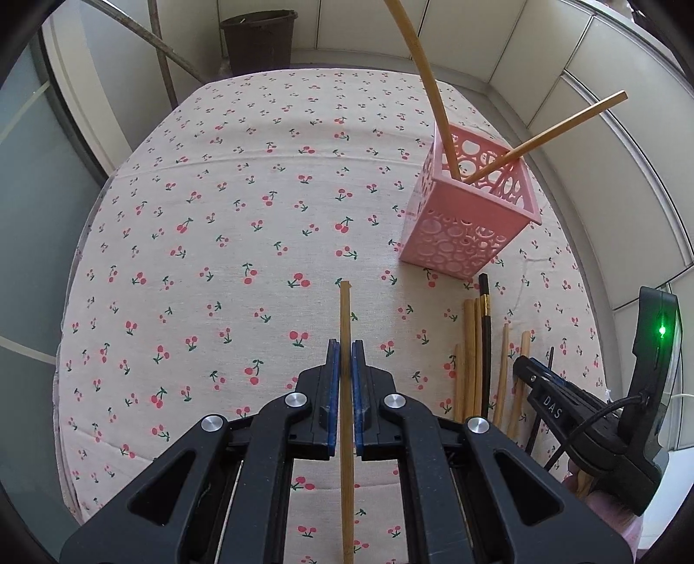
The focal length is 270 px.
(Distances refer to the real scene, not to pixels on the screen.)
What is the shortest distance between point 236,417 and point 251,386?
0.087 feet

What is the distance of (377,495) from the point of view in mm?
151

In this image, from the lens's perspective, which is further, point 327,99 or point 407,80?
point 407,80

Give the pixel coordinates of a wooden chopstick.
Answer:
(344,313)

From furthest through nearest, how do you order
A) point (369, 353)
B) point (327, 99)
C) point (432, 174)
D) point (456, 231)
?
point (327, 99)
point (369, 353)
point (456, 231)
point (432, 174)

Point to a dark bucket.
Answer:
(257, 39)

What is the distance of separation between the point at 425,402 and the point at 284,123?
327 millimetres

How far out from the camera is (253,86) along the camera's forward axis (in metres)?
0.32

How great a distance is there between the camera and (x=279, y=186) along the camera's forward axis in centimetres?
24.4

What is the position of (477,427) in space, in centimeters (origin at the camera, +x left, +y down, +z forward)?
(-3.6, 4.0, 5.9)

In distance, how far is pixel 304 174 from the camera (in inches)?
9.97

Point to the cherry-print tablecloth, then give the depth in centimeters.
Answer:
[216, 216], 22.4 centimeters

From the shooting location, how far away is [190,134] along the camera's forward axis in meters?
0.27

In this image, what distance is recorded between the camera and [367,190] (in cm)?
25.3

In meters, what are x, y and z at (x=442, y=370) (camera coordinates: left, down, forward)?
(-0.075, 0.069, 0.194)

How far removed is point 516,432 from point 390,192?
0.859ft

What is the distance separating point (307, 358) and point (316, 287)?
0.181ft

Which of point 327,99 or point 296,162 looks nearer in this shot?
point 296,162

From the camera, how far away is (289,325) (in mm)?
195

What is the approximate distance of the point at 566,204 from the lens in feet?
2.13

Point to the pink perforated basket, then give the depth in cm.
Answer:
[469,226], 16.2 cm
